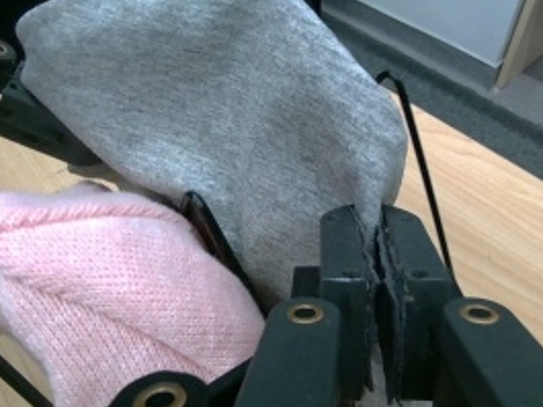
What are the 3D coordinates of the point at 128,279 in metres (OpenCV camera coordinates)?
(-0.034, 0.018, 0.111)

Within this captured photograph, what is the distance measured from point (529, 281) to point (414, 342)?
27.6cm

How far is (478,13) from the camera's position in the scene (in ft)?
4.140

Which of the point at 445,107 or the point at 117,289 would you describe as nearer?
the point at 117,289

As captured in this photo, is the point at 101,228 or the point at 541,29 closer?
the point at 101,228

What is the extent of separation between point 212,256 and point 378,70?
145.5cm

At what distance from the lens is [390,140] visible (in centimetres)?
9.3

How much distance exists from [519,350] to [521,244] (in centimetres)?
30.4

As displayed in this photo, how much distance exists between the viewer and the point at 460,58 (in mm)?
1384

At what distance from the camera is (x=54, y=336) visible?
10.8cm

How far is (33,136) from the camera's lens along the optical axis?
0.588 feet

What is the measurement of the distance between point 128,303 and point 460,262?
26.6cm

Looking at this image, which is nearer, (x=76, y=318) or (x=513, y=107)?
(x=76, y=318)

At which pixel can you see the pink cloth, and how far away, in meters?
[101, 277], 0.109 meters

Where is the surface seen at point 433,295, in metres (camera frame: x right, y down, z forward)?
(0.027, 0.016, 0.072)

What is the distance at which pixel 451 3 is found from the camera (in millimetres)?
1313

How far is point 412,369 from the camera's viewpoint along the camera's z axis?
0.075 meters

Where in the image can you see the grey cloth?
(224,101)

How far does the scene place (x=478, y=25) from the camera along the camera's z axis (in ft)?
4.208
